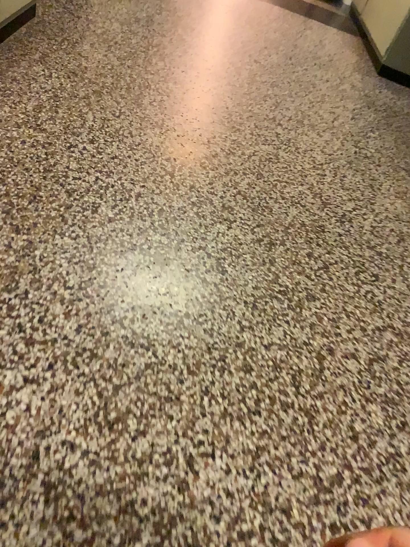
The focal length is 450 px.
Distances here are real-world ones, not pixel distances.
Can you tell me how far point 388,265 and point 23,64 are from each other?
85.4 inches

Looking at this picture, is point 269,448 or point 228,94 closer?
point 269,448

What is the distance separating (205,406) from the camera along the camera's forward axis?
4.49ft

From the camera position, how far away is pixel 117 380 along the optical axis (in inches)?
52.8

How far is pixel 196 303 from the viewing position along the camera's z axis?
164cm

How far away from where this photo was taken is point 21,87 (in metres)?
2.28

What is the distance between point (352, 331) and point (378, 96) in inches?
113

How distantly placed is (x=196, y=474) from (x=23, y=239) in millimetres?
981

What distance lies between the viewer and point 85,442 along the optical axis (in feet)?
3.90

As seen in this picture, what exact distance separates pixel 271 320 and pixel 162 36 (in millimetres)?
2573

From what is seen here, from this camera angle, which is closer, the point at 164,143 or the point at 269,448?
the point at 269,448

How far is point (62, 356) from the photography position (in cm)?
134

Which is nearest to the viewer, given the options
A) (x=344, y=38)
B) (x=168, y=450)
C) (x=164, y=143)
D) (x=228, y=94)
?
(x=168, y=450)

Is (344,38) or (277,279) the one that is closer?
(277,279)

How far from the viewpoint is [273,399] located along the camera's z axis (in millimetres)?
1450

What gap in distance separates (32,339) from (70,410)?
255 mm

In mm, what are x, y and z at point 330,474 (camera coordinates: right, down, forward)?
(371, 605, 1329)

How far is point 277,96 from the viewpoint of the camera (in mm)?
3242

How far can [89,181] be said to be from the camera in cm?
194

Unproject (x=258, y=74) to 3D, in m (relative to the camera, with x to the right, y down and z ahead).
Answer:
(0.41, -1.46, 3.42)

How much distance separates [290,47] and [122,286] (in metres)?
3.45

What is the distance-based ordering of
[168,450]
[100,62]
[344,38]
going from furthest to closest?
[344,38], [100,62], [168,450]

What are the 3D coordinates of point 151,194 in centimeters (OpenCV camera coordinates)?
(-23, -33, 201)
